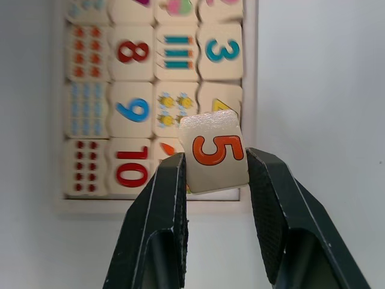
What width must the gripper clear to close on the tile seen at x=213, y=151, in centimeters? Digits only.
2.5
